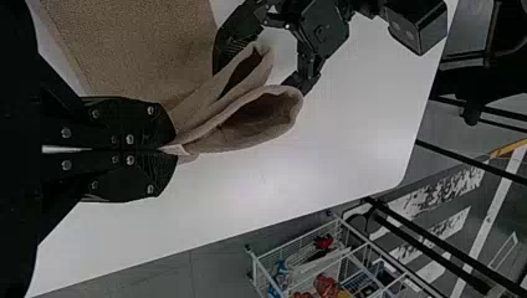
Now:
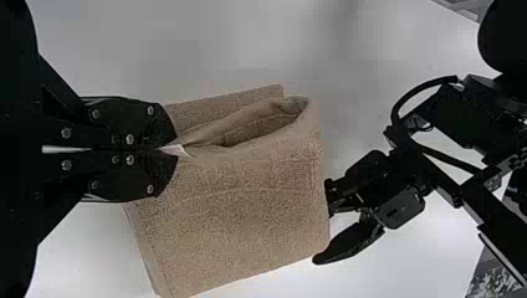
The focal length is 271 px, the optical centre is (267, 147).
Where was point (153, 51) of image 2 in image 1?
out of view
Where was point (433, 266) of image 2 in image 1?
[376, 139]
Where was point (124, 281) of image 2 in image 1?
hidden
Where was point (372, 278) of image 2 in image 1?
[323, 148]
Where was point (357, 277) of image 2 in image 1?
[310, 146]
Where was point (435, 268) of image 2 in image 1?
[379, 142]
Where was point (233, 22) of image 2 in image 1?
out of view
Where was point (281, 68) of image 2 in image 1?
out of view
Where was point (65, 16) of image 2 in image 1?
out of view
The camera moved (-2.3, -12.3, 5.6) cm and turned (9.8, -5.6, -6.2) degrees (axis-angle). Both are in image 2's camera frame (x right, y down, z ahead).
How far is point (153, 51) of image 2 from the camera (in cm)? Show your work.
In image 1: out of view, so can't triangulate
Depth: about 25.2 cm
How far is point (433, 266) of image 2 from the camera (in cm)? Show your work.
In image 1: (376, 139)
Lens distortion: small
Corrected for the turn = (376, 139) rotated by (-9.8, 5.6, 6.2) degrees = (408, 200)
Shift in y = 200 - 266 = -66 px
Pixels from centre = 200 - 147 = 53 px
Depth = (focal length * move down - pixels from centre * move ahead) / shift = (271 * (-12.3) - 53 * 5.6) / (-66) = (-3333.3 - 296.8) / (-66) = -3630.1 / (-66) = 55.0 cm
